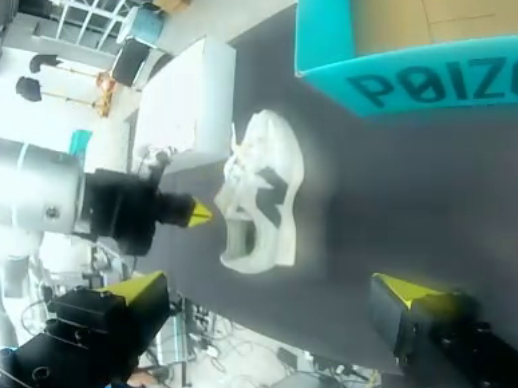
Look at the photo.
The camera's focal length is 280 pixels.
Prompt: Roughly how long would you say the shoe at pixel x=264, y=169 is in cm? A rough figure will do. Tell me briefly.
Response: Looks like 28 centimetres.

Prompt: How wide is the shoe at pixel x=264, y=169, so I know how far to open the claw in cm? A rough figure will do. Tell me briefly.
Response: Maybe 13 centimetres.

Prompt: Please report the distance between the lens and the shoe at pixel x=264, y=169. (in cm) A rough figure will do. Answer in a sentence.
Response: I'd estimate 46 centimetres.

